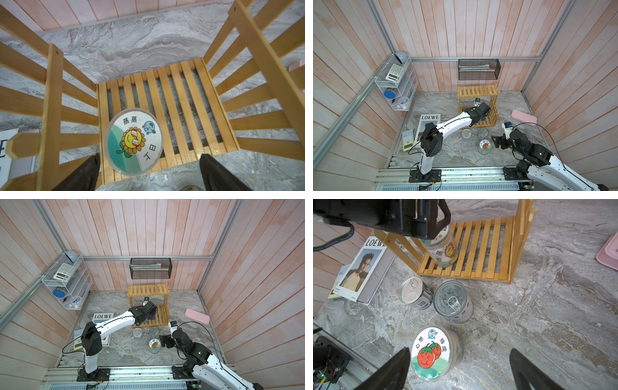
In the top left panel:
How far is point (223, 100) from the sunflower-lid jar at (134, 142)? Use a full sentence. The distance separating point (223, 100) and the sunflower-lid jar at (134, 142) is roughly 0.234 metres.
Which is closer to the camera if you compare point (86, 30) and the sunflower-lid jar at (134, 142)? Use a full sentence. Of point (86, 30) and the sunflower-lid jar at (134, 142), the camera is closer to the sunflower-lid jar at (134, 142).
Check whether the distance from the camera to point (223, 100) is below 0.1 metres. No.
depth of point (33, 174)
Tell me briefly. The camera's distance to point (33, 174) comes out to 0.105 metres.
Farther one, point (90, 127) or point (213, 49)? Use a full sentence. As for point (90, 127) and point (213, 49), the farther away is point (90, 127).
